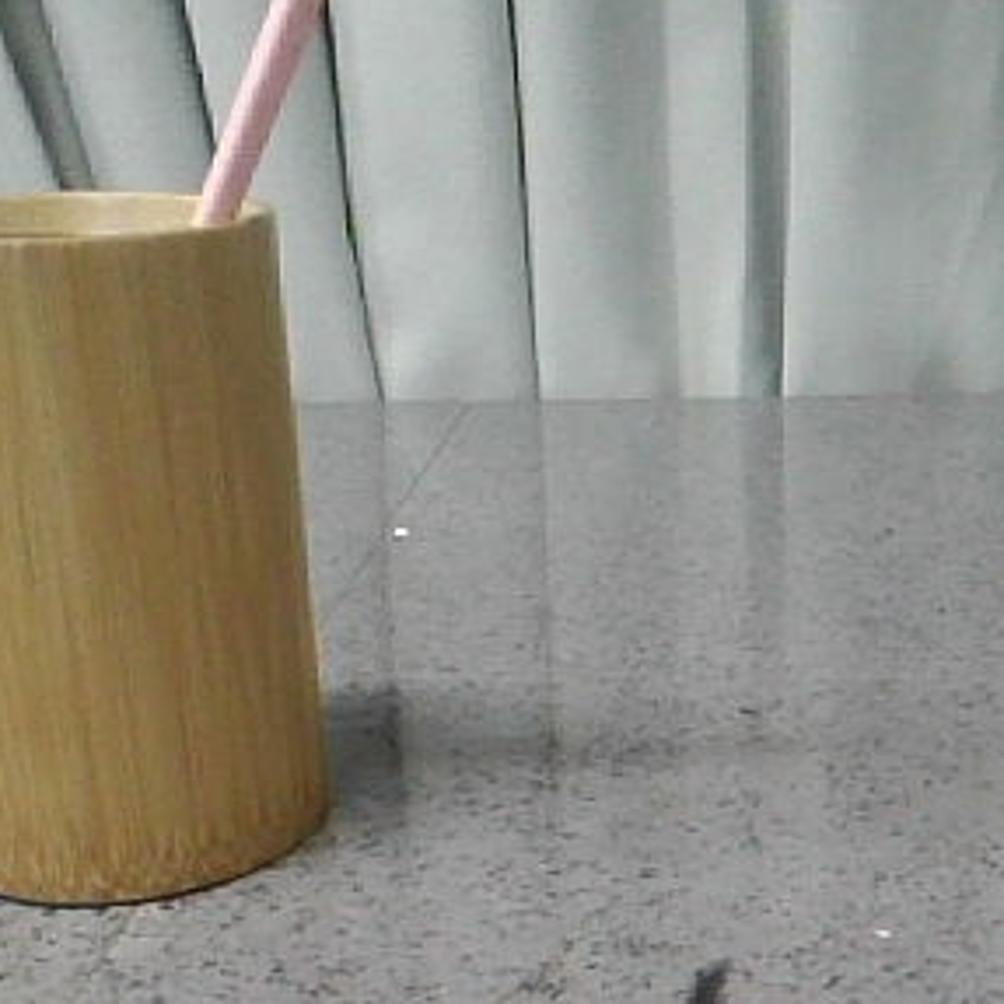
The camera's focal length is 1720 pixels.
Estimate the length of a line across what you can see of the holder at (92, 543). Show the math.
True span ≈ 15.1 cm
Opposite edges: (49, 194), (135, 899)
Span in the image = √((135 - 49)² + (899 - 194)²) = 710 px
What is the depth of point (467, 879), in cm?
35.2
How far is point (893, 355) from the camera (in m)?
0.756
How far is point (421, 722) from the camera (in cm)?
43.1
